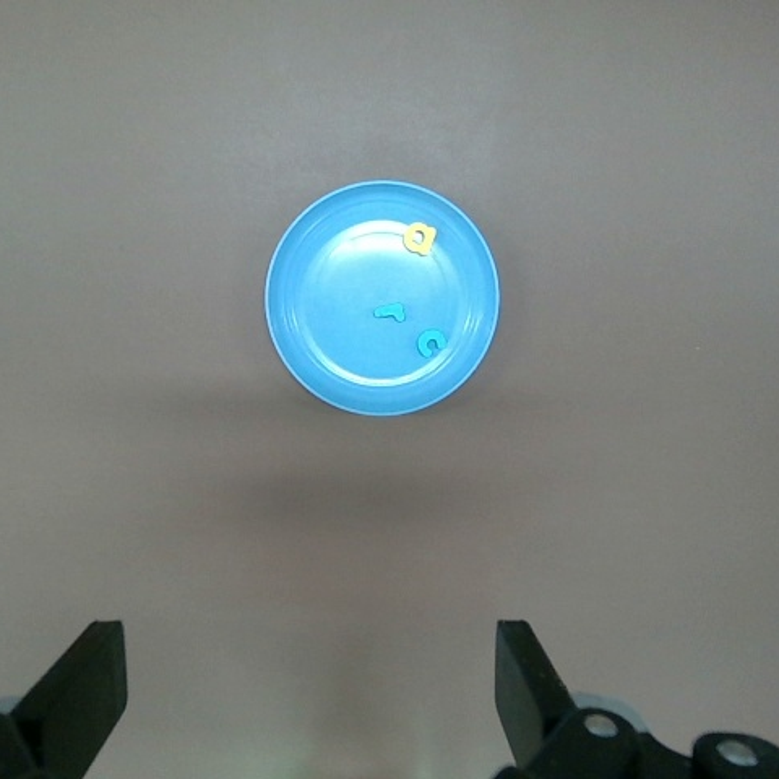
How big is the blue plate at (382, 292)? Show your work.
True span ≈ 19.6 cm
Edge pixels: (266, 298), (499, 298)
Span in pixels = 499 - 266 = 233 px
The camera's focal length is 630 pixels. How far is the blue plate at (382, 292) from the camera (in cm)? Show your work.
Distance = focal length · true span / span in pixels = 630 · 19.6 / 233 = 53.0 cm
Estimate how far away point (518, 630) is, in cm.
14.2
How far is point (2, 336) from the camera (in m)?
0.565
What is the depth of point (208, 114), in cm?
52.3
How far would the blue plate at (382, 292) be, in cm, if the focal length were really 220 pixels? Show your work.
Distance = focal length · true span / span in pixels = 220 · 19.6 / 233 = 18.5 cm
